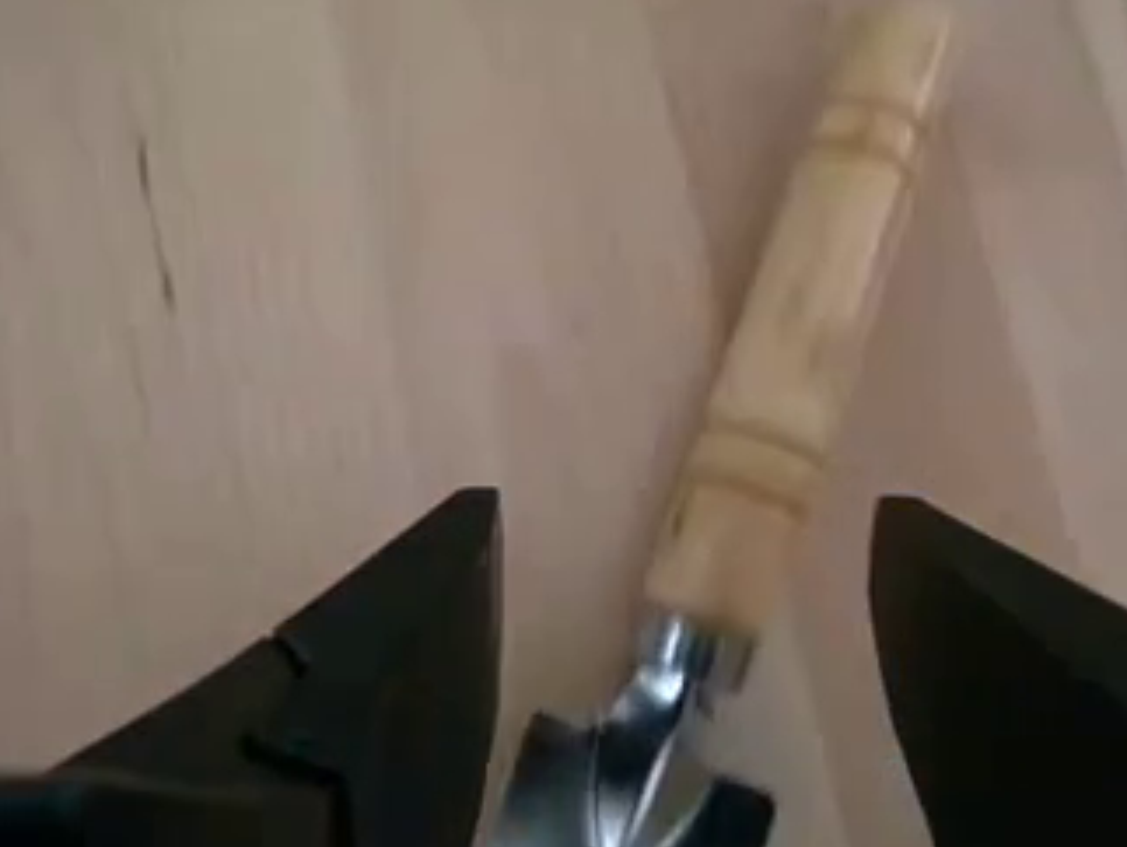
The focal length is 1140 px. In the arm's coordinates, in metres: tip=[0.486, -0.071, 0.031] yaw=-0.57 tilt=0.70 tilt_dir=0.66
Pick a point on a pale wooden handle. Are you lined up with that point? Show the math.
Pale wooden handle: pixel (782, 393)
Spot straight below the gripper: (585, 585)
Offset right in the image ≈ 0.024 m
Offset up in the image ≈ 0.025 m
Image right, in the arm's axes = (cos(yaw), sin(yaw)) = (cos(-0.57), sin(-0.57)) = (0.842, -0.540)
Image up, in the arm's axes = (-sin(yaw), cos(yaw)) = (0.540, 0.842)
Move = offset right · image right + offset up · image up = 0.024 · (0.842, -0.540) + 0.025 · (0.540, 0.842) = (0.034, 0.008) m
Target = tip + move = (0.486, -0.071) + (0.034, 0.008) = (0.520, -0.063) m
Distance to move = √(0.034² + 0.008²) = 0.035 m
Lined up (within 0.02 m)? 0.035 ≥ 0.02, so no
